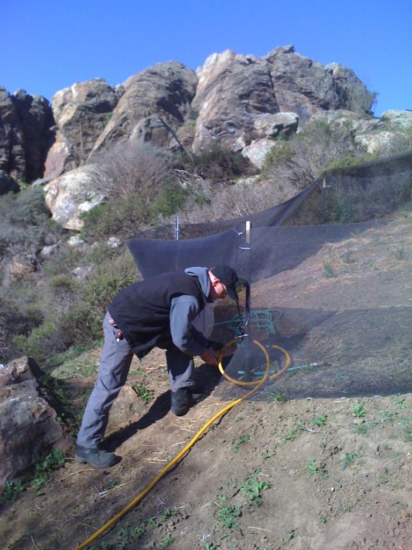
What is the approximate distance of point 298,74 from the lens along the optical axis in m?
29.2

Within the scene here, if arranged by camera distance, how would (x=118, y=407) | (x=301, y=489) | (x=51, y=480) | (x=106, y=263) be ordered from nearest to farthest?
(x=301, y=489) → (x=51, y=480) → (x=118, y=407) → (x=106, y=263)

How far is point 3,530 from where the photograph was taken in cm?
357

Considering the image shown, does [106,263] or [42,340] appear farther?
[106,263]

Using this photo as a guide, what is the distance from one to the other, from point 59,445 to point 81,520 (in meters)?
0.99

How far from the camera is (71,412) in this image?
476 centimetres

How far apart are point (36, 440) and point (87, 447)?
19.0 inches

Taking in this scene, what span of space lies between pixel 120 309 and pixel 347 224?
7.17 ft

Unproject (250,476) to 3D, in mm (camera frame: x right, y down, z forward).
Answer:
(298, 1337, 3418)

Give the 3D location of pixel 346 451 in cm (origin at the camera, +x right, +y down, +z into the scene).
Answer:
(92, 116, 338)

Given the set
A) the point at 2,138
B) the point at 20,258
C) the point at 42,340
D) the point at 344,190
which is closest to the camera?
the point at 344,190

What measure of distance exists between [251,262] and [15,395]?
2.46m

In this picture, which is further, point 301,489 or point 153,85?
point 153,85

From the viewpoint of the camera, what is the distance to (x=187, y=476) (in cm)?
365

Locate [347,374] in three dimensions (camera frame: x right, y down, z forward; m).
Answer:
(1.12, 0.79, 4.09)

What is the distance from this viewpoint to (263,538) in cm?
287

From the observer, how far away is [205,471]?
12.0 ft

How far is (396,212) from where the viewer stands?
5.80 m

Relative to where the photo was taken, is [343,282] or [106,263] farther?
[106,263]

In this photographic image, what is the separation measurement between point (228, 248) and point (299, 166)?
8.97 metres

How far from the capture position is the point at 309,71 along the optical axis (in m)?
29.6

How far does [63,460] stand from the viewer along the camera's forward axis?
13.9 ft

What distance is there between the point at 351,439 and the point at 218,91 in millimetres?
26918
